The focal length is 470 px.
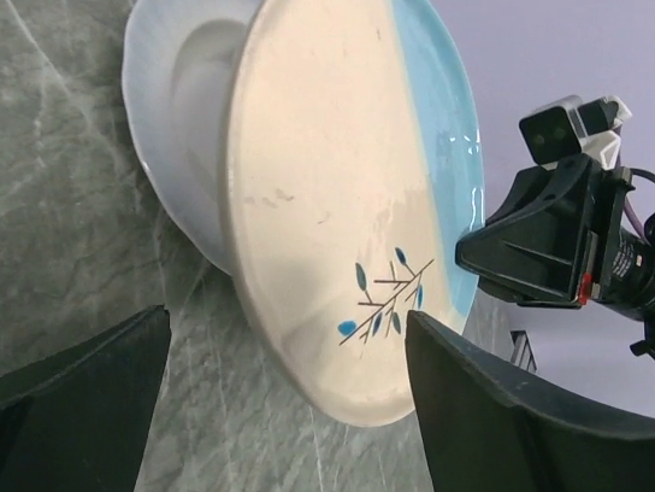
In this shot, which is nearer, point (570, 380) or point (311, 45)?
point (311, 45)

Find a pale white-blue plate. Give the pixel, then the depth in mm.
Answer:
[180,103], 246 mm

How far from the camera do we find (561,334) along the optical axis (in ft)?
2.43

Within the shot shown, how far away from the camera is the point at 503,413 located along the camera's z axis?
0.08 metres

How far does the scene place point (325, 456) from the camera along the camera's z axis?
309 millimetres

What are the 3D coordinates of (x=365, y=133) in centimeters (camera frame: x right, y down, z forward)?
(1.6, -4.9, 20.8)

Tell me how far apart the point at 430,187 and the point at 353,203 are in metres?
0.08

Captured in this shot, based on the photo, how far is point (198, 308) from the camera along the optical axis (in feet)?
0.80

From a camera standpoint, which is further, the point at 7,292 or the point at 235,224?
the point at 7,292

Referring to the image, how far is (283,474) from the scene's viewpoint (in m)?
0.28

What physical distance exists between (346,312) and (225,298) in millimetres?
96

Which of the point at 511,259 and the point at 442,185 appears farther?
the point at 511,259

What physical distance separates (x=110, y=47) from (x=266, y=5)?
11.8cm

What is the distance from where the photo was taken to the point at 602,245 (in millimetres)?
304

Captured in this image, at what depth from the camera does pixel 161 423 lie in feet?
0.71

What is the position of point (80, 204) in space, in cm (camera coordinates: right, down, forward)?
(-10.9, -1.8, 20.2)

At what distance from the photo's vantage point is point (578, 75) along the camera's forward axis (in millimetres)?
594

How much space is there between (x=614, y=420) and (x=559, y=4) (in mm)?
640
